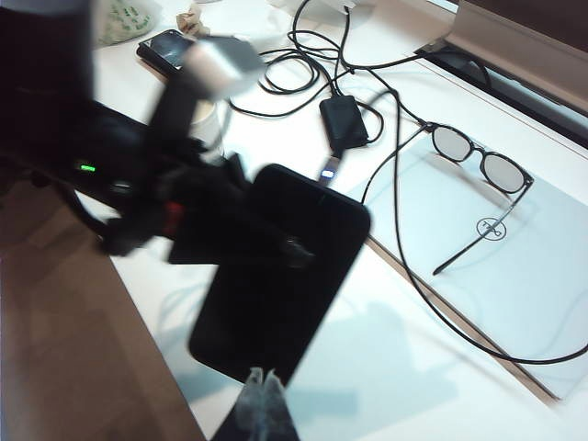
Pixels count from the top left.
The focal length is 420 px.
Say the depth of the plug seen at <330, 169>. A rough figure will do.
55cm
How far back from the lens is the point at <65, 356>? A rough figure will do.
124cm
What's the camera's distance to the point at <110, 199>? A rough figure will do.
25cm
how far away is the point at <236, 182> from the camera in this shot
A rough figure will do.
28cm
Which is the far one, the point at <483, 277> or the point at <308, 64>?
the point at <308, 64>
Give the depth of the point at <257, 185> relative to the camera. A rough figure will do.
26cm
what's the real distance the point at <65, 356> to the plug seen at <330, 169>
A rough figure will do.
111cm
